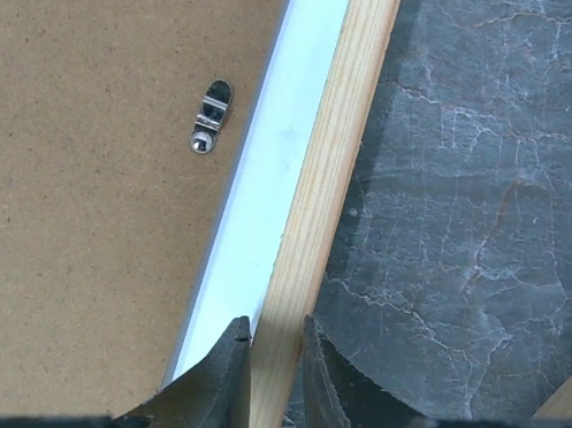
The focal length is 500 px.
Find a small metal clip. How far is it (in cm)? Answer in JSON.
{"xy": [214, 107], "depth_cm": 16.4}
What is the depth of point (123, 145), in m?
0.17
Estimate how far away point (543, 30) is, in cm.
16.6
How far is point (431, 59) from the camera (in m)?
0.17
